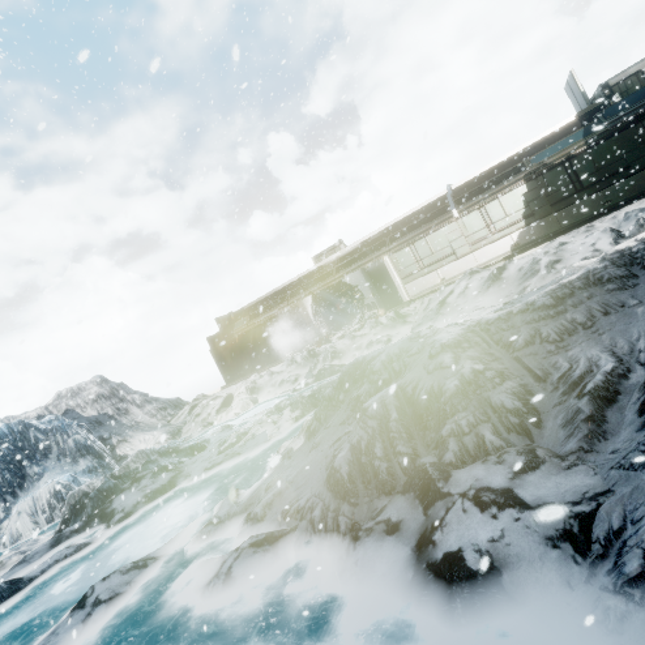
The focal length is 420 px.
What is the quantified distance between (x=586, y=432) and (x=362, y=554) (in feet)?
8.67

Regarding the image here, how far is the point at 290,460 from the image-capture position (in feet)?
28.1

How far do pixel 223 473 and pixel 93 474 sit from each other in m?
11.8

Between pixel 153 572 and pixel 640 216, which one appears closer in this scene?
pixel 153 572

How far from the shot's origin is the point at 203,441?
16003mm

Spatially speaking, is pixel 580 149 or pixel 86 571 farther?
pixel 580 149

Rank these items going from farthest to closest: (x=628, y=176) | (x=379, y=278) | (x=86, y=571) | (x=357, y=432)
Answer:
(x=379, y=278) → (x=628, y=176) → (x=86, y=571) → (x=357, y=432)

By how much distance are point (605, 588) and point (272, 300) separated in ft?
86.3

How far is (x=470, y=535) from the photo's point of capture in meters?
3.94

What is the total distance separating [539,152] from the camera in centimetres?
2000

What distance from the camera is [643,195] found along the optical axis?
18.0 metres

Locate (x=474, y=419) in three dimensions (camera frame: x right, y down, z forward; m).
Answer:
(1.78, 1.17, 5.13)

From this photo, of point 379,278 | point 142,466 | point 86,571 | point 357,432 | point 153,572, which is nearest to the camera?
point 357,432

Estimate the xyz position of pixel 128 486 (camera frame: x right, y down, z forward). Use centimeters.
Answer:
(-611, 516, 1255)

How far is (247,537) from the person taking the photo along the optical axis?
21.3 feet

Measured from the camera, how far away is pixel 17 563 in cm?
1080

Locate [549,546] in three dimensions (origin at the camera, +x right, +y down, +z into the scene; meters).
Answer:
(1.82, 1.82, 3.53)

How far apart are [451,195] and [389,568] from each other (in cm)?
2063

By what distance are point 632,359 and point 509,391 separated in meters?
1.24

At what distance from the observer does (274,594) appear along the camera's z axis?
4934 millimetres

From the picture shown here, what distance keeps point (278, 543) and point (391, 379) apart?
3056 mm

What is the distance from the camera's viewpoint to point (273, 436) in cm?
1191
